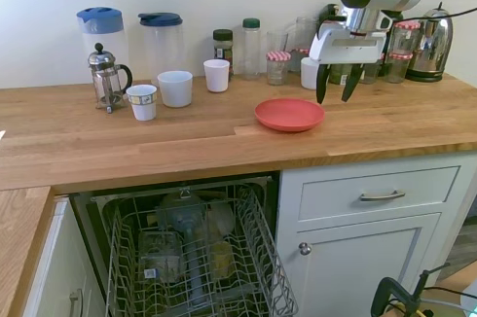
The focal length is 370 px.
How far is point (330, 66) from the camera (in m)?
0.84
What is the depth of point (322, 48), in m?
0.79
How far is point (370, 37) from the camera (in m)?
0.84
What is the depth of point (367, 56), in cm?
87.0
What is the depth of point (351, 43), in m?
0.83
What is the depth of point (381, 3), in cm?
67.5
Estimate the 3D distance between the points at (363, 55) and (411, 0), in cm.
18.0
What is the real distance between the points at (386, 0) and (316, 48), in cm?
16.5
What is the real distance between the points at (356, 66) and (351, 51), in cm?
6.4
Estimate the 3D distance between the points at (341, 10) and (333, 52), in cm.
8.5
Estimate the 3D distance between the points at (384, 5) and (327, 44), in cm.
13.6
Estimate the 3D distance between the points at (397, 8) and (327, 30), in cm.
13.5
